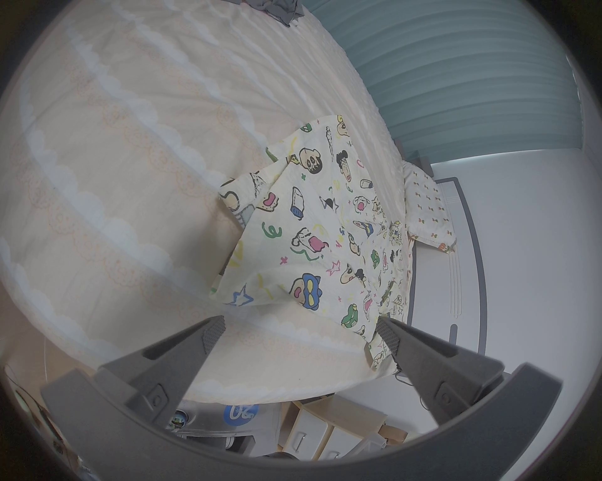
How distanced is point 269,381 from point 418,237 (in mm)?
1003

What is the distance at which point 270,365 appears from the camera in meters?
0.142

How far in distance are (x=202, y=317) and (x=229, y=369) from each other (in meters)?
0.057

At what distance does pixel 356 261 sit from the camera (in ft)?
0.757

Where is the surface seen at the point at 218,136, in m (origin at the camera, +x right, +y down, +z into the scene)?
(-0.074, -0.095, 0.123)

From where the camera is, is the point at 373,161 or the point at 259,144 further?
the point at 373,161

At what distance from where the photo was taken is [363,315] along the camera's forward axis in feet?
0.896

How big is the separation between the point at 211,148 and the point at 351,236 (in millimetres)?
215

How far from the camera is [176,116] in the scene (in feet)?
0.303

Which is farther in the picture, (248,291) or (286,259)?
(286,259)

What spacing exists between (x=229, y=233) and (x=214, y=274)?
0.115 feet

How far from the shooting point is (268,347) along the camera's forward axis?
0.471 ft

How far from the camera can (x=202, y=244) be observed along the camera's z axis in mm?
111

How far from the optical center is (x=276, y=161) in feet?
0.557

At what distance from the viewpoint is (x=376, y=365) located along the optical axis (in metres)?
0.385

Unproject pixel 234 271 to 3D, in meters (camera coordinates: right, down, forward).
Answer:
(-0.045, 0.021, 0.106)

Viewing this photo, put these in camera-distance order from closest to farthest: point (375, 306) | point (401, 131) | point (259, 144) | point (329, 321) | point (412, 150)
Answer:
point (259, 144) → point (329, 321) → point (375, 306) → point (401, 131) → point (412, 150)

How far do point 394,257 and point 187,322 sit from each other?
0.557 metres

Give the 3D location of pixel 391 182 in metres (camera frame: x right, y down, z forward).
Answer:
(0.388, -0.247, 0.613)

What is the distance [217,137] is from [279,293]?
0.154m

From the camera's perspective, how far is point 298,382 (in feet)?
0.551

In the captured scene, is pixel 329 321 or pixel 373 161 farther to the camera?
pixel 373 161

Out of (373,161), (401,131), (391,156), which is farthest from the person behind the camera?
(401,131)
